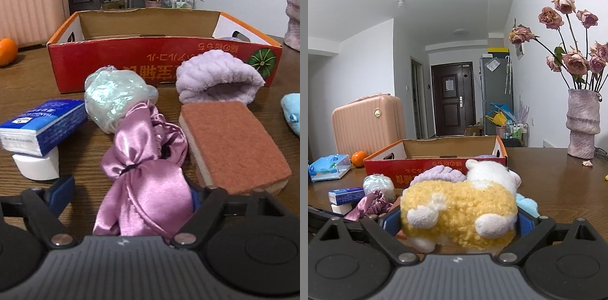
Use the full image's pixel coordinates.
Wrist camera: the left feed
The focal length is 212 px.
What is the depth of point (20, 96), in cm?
27.6
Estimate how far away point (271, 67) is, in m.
0.249
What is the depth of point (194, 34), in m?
0.434
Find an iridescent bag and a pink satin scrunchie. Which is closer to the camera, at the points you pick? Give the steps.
Iridescent bag: at (115, 98), depth ≈ 17.6 cm
Pink satin scrunchie: at (146, 163), depth ≈ 12.2 cm
Compare the depths: 12.2 < 17.6
Closer to the camera: pink satin scrunchie
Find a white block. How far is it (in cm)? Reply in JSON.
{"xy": [38, 166], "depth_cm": 15.3}
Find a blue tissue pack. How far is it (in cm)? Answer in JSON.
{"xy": [44, 126], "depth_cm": 15.0}
